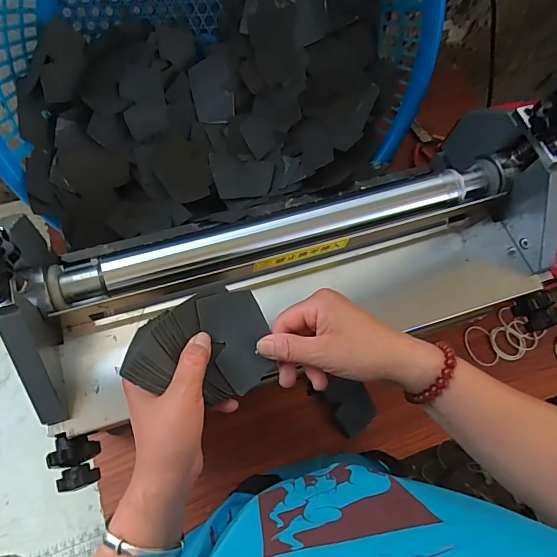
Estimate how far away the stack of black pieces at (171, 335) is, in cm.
34.3
